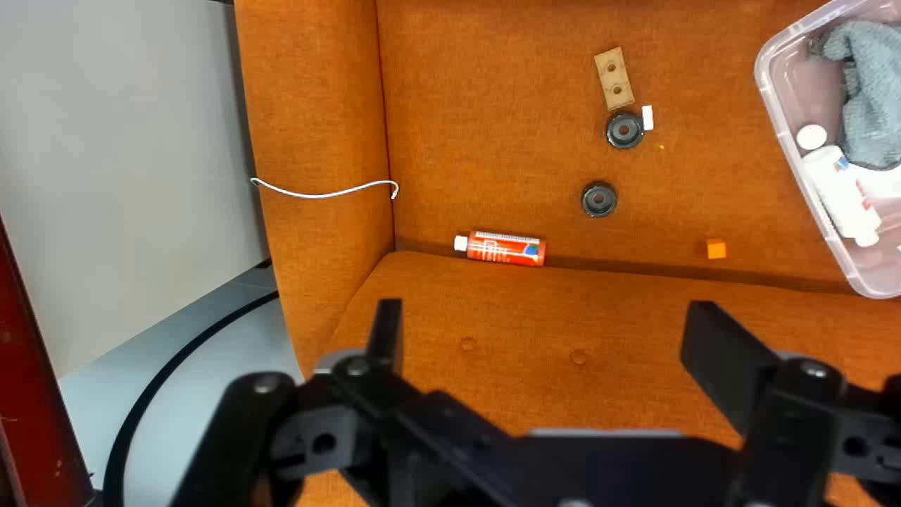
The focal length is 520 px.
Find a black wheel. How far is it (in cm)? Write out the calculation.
Position in the image: (599, 199)
Opposite edges: (581, 199), (616, 199)
Apparent span = 616 − 581 = 35 px
Real span ≈ 6.1 cm
Depth = focal length × real span ÷ apparent span = 520 × 6.1 ÷ 35 = 90.6 cm
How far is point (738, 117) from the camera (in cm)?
81.9
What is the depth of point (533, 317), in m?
0.832
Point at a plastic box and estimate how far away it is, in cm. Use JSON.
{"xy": [799, 99], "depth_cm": 78.8}
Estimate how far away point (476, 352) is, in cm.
77.8
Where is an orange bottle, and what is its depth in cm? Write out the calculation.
Position in the image: (504, 248)
Opposite edges: (454, 242), (544, 253)
Apparent span = √((544 − 454)² + (253 − 242)²) = 91 px
Real span ≈ 17.2 cm
Depth = focal length × real span ÷ apparent span = 520 × 17.2 ÷ 91 = 98.3 cm
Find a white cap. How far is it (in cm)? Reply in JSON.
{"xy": [460, 243], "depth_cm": 98.8}
